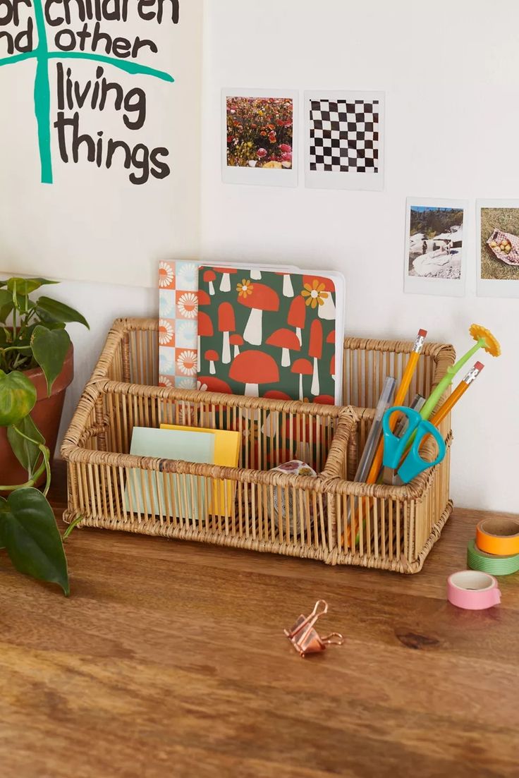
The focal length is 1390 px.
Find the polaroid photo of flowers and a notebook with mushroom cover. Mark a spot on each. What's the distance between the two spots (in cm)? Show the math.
Polaroid photo of flowers: pixel (259, 137), depth ≈ 138.1 cm
Notebook with mushroom cover: pixel (271, 332), depth ≈ 138.8 cm
Difference across the image ≈ 19.4 cm
Depth difference = 138.8 − 138.1 = 0.7 cm
Straight-line distance = √(difference across the image² + depth difference²) = √(19.4² + 0.7²) = 19.4 cm
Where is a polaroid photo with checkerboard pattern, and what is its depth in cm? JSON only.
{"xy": [345, 140], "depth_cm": 135.4}
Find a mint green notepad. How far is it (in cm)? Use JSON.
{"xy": [171, 484], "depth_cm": 133.5}
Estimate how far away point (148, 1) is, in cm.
137.3
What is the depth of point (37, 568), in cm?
126.5
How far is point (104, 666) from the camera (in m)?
1.171
